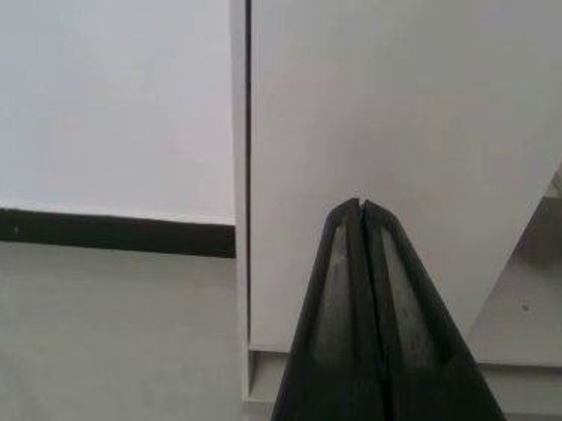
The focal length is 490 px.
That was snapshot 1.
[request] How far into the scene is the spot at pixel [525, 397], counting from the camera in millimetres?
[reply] Roughly 700 mm.
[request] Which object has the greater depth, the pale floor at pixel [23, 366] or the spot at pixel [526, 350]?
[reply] The pale floor at pixel [23, 366] sits farther back.
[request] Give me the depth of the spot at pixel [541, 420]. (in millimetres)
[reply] Depth: 695 mm.
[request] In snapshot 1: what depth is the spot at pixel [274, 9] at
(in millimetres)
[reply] Depth: 327 mm.
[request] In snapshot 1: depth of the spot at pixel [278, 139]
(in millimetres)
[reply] The camera is 391 mm from the spot at pixel [278, 139].
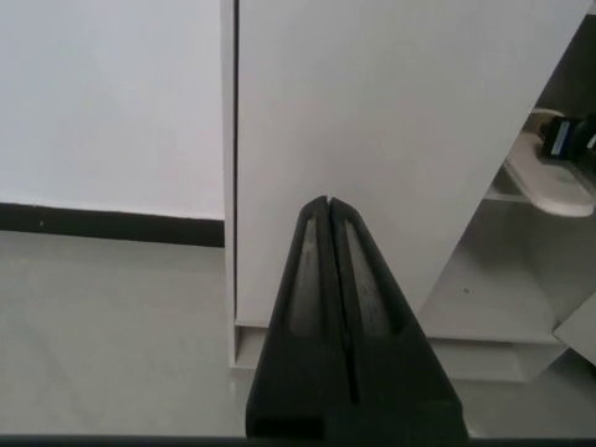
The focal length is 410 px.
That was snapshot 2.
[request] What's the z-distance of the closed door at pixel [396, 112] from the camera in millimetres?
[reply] Looks like 361 mm.
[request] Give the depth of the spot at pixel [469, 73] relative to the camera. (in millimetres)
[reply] It's roughly 338 mm from the lens.
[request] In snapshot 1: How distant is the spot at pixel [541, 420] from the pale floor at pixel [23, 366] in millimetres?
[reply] Looks like 774 mm.
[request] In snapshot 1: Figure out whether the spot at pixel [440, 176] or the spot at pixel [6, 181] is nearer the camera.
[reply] The spot at pixel [440, 176].
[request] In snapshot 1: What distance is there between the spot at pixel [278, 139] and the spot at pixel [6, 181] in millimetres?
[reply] They're about 591 mm apart.
